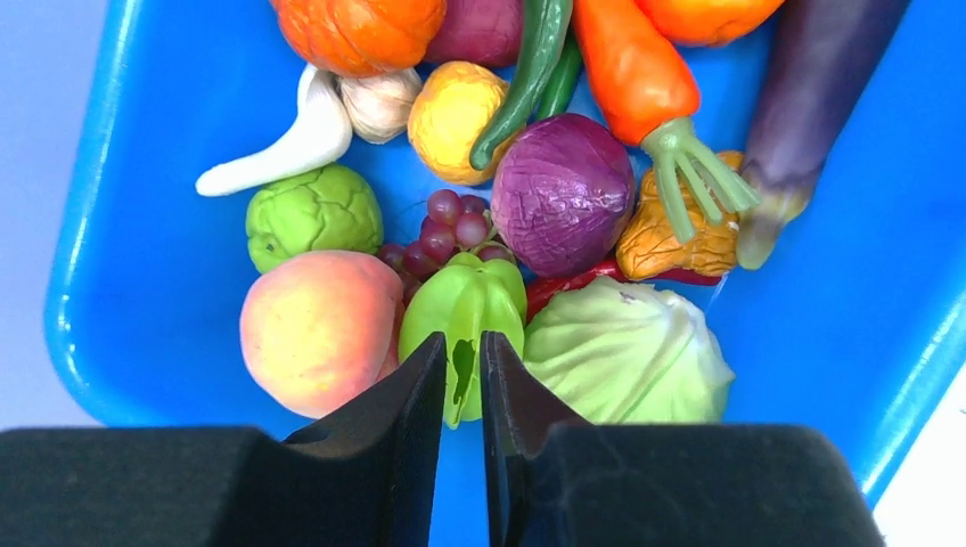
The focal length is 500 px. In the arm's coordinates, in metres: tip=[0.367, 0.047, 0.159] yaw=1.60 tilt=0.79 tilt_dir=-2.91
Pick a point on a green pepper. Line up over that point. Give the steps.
Green pepper: pixel (467, 302)
Where the gripper would land: (493, 312)
Error right in the picture ~ -0.009 m
Error up in the picture ~ 0.004 m
Picture right, in the arm's axes = (cos(yaw), sin(yaw)) = (cos(1.60), sin(1.60)) = (-0.029, 1.000)
Picture up, in the arm's axes = (-sin(yaw), cos(yaw)) = (-1.000, -0.029)
Move = error right * picture right + error up * picture up = -0.009 * (-0.029, 1.000) + 0.004 * (-1.000, -0.029) = (-0.004, -0.009) m
Target = tip + move = (0.367, 0.047) + (-0.004, -0.009) = (0.363, 0.038) m
Distance to move = sqrt((-0.004)**2 + (-0.009)**2) = 0.010 m
Lined up to begin with (within 0.02 m)? 0.010 < 0.02, so yes
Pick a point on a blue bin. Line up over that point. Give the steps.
Blue bin: pixel (840, 325)
Where the gripper would land: (493, 312)
Error right in the picture ~ 0.127 m
Error up in the picture ~ -0.001 m
Picture right, in the arm's axes = (cos(yaw), sin(yaw)) = (cos(1.60), sin(1.60)) = (-0.029, 1.000)
Picture up, in the arm's axes = (-sin(yaw), cos(yaw)) = (-1.000, -0.029)
Move = error right * picture right + error up * picture up = 0.127 * (-0.029, 1.000) + (-0.001) * (-1.000, -0.029) = (-0.003, 0.127) m
Target = tip + move = (0.367, 0.047) + (-0.003, 0.127) = (0.364, 0.174) m
Distance to move = sqrt((-0.003)**2 + 0.127**2) = 0.127 m
Lined up to begin with (within 0.02 m)? 0.127 >= 0.02, so no
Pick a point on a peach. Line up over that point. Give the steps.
Peach: pixel (320, 321)
Where the gripper would land: (493, 312)
Error right in the picture ~ -0.066 m
Error up in the picture ~ -0.003 m
Picture right, in the arm's axes = (cos(yaw), sin(yaw)) = (cos(1.60), sin(1.60)) = (-0.029, 1.000)
Picture up, in the arm's axes = (-sin(yaw), cos(yaw)) = (-1.000, -0.029)
Move = error right * picture right + error up * picture up = -0.066 * (-0.029, 1.000) + (-0.003) * (-1.000, -0.029) = (0.005, -0.066) m
Target = tip + move = (0.367, 0.047) + (0.005, -0.066) = (0.372, -0.019) m
Distance to move = sqrt(0.005**2 + (-0.066)**2) = 0.066 m
Lined up to begin with (within 0.02 m)? 0.066 >= 0.02, so no
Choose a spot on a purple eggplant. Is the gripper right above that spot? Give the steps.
Purple eggplant: pixel (833, 34)
Where the gripper would land: (493, 312)
Error right in the picture ~ 0.137 m
Error up in the picture ~ 0.114 m
Picture right, in the arm's axes = (cos(yaw), sin(yaw)) = (cos(1.60), sin(1.60)) = (-0.029, 1.000)
Picture up, in the arm's axes = (-sin(yaw), cos(yaw)) = (-1.000, -0.029)
Move = error right * picture right + error up * picture up = 0.137 * (-0.029, 1.000) + 0.114 * (-1.000, -0.029) = (-0.118, 0.134) m
Target = tip + move = (0.367, 0.047) + (-0.118, 0.134) = (0.249, 0.181) m
Distance to move = sqrt((-0.118)**2 + 0.134**2) = 0.179 m
Lined up (within 0.02 m)? 0.179 >= 0.02, so no
